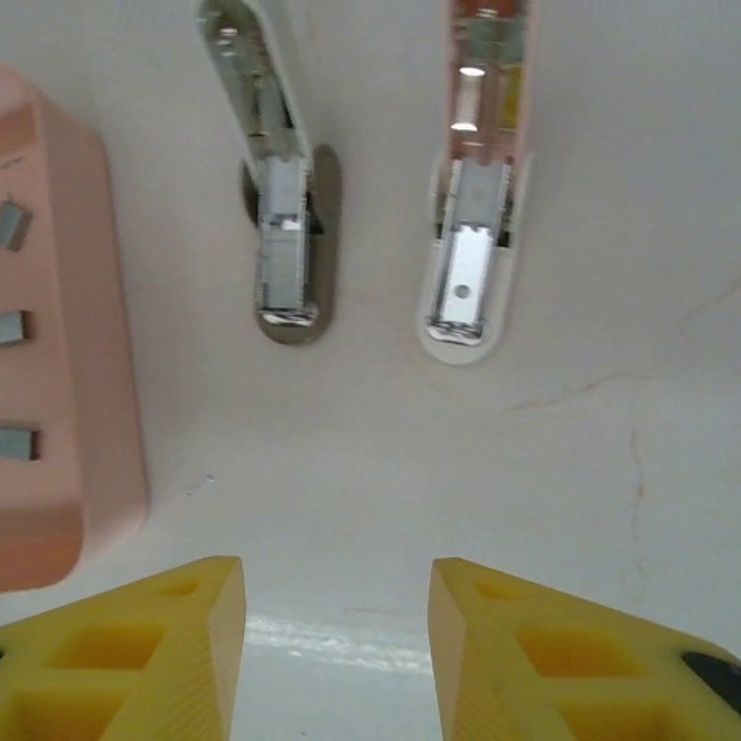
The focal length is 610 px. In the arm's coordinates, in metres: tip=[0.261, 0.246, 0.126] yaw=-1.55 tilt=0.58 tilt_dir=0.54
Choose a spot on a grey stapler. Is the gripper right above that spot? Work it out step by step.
Grey stapler: pixel (281, 232)
Where the gripper would land: (440, 482)
Offset right in the image ≈ -0.049 m
Offset up in the image ≈ 0.082 m
Image right, in the arm's axes = (cos(yaw), sin(yaw)) = (cos(-1.55), sin(-1.55)) = (0.021, -1.000)
Image up, in the arm's axes = (-sin(yaw), cos(yaw)) = (1.000, 0.021)
Move = offset right · image right + offset up · image up = -0.049 · (0.021, -1.000) + 0.082 · (1.000, 0.021) = (0.081, 0.051) m
Target = tip + move = (0.261, 0.246) + (0.081, 0.051) = (0.342, 0.297) m
Distance to move = √(0.081² + 0.051²) = 0.096 m
Lined up (within 0.02 m)? 0.096 ≥ 0.02, so no
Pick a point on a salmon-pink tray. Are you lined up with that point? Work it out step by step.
Salmon-pink tray: pixel (113, 386)
Where the gripper would land: (440, 482)
Offset right in the image ≈ -0.121 m
Offset up in the image ≈ 0.031 m
Image right, in the arm's axes = (cos(yaw), sin(yaw)) = (cos(-1.55), sin(-1.55)) = (0.021, -1.000)
Image up, in the arm's axes = (-sin(yaw), cos(yaw)) = (1.000, 0.021)
Move = offset right · image right + offset up · image up = -0.121 · (0.021, -1.000) + 0.031 · (1.000, 0.021) = (0.028, 0.122) m
Target = tip + move = (0.261, 0.246) + (0.028, 0.122) = (0.289, 0.368) m
Distance to move = √(0.028² + 0.122²) = 0.125 m
Lined up (within 0.02 m)? 0.125 ≥ 0.02, so no
